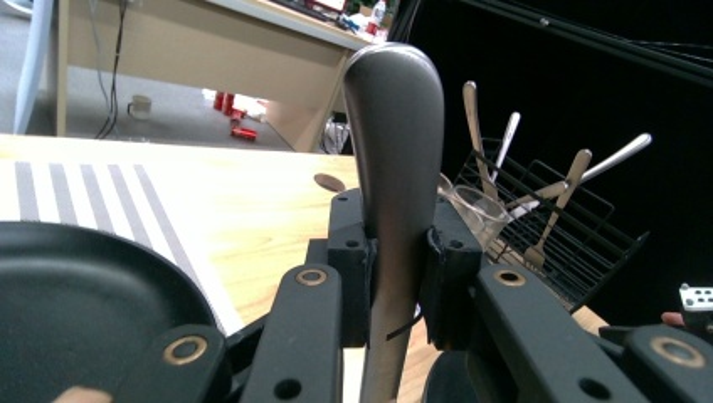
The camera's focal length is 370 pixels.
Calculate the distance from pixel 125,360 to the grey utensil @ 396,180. 0.216 m
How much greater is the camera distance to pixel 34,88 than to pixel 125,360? 1.064 m
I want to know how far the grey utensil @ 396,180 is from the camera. 0.082 m
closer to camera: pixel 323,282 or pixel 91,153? pixel 323,282
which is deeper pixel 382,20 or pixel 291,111 pixel 291,111
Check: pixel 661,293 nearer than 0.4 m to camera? no
